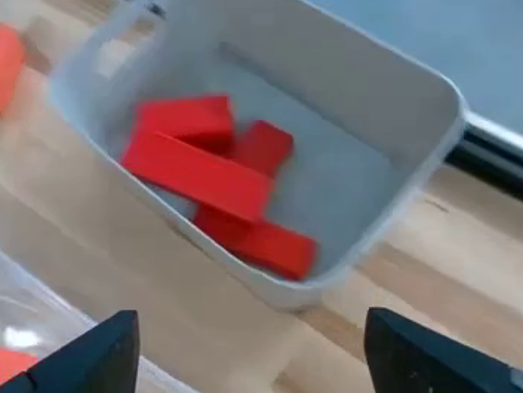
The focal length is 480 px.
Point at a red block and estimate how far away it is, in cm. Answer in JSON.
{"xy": [165, 162], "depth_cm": 28.9}
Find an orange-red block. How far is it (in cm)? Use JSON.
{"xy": [3, 362], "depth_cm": 26.3}
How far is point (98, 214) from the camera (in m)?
0.332
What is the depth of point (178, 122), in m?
0.311
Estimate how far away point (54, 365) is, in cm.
7.7
